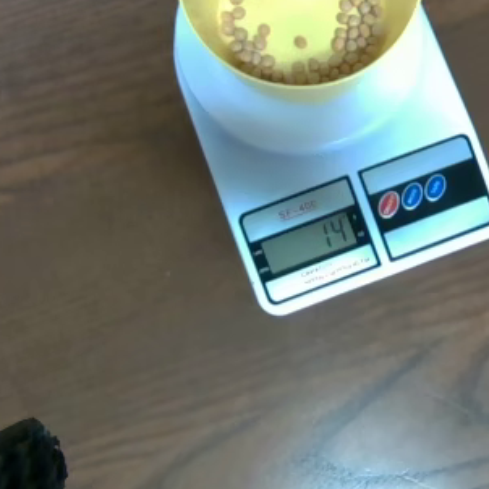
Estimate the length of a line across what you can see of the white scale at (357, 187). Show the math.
True span ≈ 14.9 cm
Edges: (211, 170), (451, 83)
Apparent span = √((451 - 211)² + (170 - 83)²) = 255 px
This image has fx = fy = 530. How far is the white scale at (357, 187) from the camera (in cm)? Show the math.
Distance = focal length · true span / apparent span = 530 · 14.9 / 255 = 31.0 cm
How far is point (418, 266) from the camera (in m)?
0.320
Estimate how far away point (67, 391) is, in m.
0.315
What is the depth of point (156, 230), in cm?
32.4
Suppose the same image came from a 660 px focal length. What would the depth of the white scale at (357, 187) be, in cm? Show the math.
Distance = focal length · true span / apparent span = 660 · 14.9 / 255 = 38.6 cm
